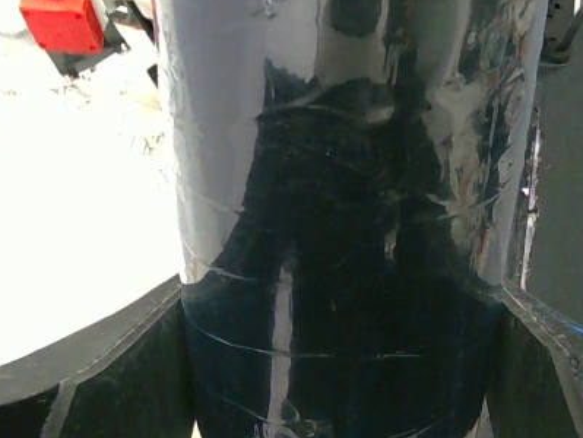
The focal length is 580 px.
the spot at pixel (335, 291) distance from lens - 90 mm.
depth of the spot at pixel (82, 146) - 384 mm.
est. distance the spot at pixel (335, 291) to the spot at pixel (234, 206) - 20 mm.
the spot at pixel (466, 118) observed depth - 82 mm.
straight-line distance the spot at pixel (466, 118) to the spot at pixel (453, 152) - 5 mm.
